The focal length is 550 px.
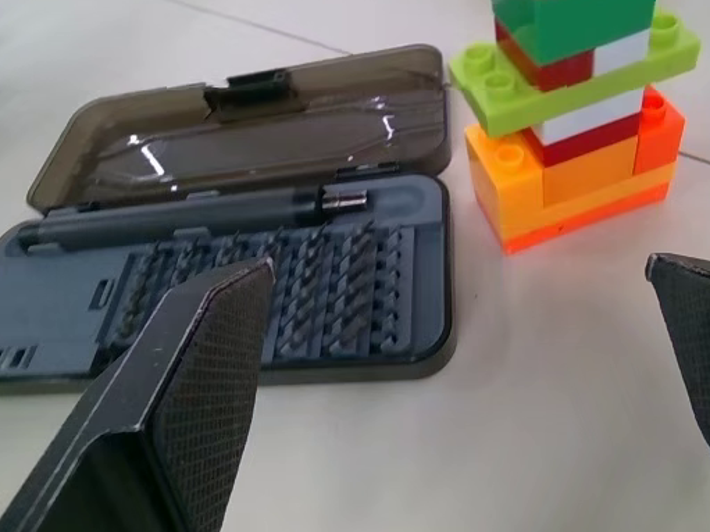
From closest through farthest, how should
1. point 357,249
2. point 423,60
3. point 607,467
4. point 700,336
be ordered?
point 700,336, point 607,467, point 357,249, point 423,60

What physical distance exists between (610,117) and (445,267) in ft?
0.235

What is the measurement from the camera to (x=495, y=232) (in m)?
0.205

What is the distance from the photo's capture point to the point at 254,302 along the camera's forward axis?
0.092 meters

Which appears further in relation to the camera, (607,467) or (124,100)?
(124,100)

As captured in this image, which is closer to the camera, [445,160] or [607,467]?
[607,467]

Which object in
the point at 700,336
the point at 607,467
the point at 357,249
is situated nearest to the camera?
the point at 700,336

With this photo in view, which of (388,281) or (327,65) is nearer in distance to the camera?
(388,281)

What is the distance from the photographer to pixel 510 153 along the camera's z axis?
0.180 meters

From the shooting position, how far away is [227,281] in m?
0.083

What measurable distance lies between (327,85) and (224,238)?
0.371 feet

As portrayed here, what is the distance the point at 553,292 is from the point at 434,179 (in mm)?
63

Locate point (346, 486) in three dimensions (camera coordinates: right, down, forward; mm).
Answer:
(-2, 65, 165)

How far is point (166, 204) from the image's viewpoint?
0.751 feet

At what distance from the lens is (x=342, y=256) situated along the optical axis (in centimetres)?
19.8

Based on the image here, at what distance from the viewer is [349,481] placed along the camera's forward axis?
6.50 inches

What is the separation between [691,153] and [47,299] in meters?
0.262

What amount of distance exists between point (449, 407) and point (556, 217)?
0.078 metres

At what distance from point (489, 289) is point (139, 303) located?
130mm

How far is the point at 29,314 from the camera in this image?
0.222 m

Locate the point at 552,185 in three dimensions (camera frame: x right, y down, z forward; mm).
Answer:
(67, -27, 181)

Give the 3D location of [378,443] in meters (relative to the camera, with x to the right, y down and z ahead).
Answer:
(0.008, 0.055, 0.170)

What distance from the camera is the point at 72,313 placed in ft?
0.712
